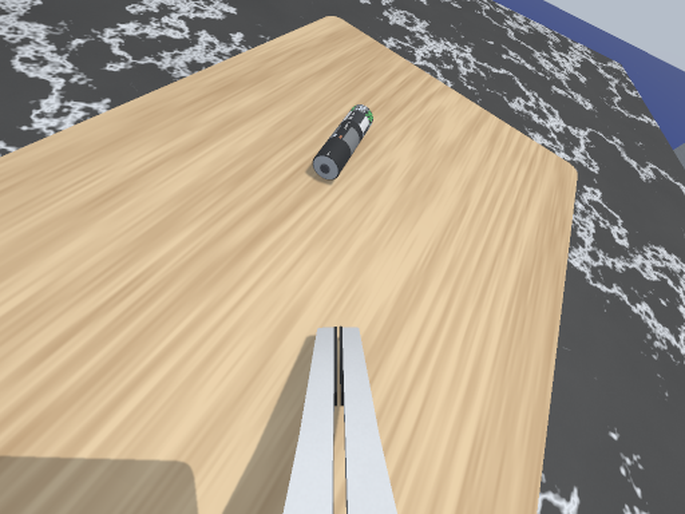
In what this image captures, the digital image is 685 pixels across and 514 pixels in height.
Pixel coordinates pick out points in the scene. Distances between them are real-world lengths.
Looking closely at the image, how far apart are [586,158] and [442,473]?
10.32 inches

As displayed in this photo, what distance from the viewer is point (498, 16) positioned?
0.34m

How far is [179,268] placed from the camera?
0.338 feet

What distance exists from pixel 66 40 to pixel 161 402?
0.593 ft

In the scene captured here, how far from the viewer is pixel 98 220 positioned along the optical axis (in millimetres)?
103

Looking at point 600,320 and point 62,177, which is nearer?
point 62,177

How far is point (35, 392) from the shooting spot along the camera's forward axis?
0.254ft

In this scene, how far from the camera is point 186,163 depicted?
0.12m

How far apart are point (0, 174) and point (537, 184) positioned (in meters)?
0.27

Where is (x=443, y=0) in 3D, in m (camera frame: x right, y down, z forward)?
(0.113, -0.287, 0.318)

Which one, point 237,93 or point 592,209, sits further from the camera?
point 592,209

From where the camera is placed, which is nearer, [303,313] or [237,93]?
[303,313]

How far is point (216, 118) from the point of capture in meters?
0.14

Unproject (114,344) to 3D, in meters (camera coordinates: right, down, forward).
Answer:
(-0.070, 0.027, 0.087)

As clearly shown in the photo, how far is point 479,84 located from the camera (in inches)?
9.52

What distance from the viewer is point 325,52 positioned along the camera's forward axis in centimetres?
19.9

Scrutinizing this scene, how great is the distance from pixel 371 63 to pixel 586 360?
0.23 m
